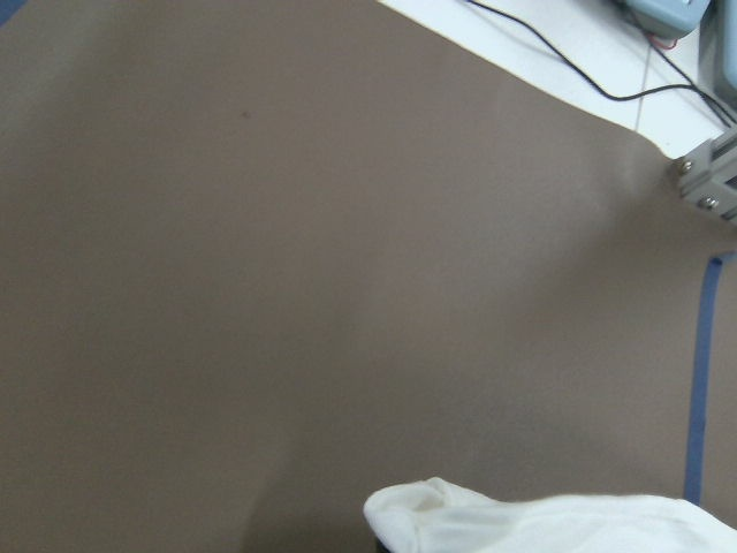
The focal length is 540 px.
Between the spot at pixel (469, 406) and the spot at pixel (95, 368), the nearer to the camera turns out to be the spot at pixel (95, 368).
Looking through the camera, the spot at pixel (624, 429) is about 9.9in away.
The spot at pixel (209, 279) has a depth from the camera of 8.8in.
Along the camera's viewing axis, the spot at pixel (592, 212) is 11.4in out.
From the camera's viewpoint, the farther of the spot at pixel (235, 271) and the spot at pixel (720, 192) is the spot at pixel (720, 192).
